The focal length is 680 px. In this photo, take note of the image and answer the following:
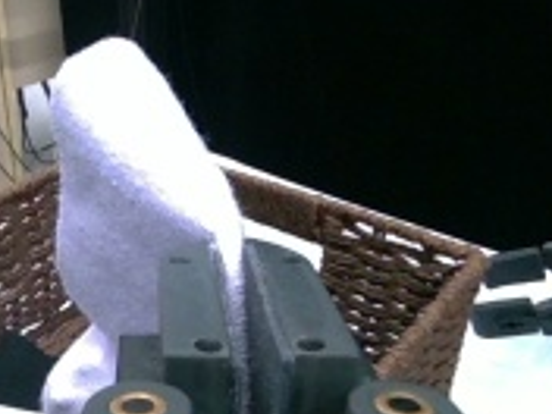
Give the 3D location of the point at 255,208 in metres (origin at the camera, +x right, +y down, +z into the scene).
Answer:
(-0.014, 0.002, 0.440)

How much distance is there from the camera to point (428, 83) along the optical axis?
4.645 feet

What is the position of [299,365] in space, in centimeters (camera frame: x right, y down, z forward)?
(0.2, 1.8, 7.7)

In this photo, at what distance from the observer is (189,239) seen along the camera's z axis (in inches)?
4.28

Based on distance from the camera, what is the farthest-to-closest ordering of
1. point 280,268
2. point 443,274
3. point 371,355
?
point 371,355 > point 443,274 > point 280,268

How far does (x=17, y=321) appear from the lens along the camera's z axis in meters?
0.433

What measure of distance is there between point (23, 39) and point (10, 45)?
0.040 meters

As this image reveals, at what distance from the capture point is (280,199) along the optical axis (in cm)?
42.7

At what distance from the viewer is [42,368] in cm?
36.4

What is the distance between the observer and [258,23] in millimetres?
1640

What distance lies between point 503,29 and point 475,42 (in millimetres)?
54

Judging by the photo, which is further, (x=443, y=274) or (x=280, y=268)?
(x=443, y=274)

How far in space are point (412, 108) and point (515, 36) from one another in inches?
9.47

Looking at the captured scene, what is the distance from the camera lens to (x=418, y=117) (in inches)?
57.06

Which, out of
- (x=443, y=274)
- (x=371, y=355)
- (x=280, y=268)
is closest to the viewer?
(x=280, y=268)

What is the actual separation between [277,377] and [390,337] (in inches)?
13.73

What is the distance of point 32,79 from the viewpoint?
1787mm

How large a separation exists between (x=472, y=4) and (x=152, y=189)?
1309 millimetres

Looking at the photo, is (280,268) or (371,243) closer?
(280,268)

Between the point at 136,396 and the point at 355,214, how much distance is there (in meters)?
0.342

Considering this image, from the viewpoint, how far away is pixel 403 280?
1.316 feet

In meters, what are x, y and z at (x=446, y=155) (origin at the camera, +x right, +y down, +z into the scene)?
(0.328, -0.098, 1.432)

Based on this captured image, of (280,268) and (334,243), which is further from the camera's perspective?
(334,243)
